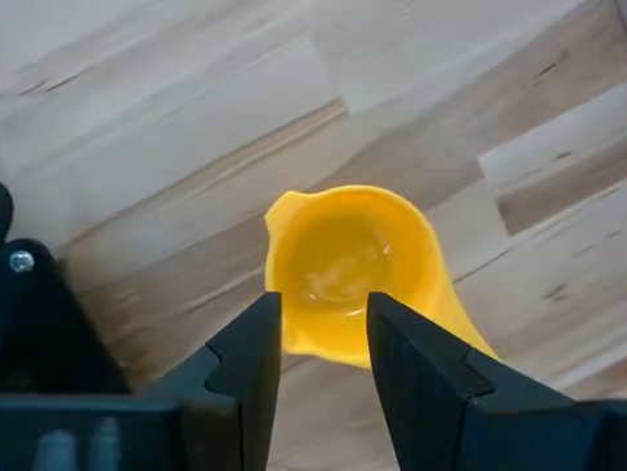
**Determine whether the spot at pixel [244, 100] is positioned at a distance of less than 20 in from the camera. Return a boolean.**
True

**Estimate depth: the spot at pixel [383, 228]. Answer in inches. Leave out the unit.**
7.6

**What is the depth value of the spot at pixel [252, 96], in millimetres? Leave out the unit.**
198

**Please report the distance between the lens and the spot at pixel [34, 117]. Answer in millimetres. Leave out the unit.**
189

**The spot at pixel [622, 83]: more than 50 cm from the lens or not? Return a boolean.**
False

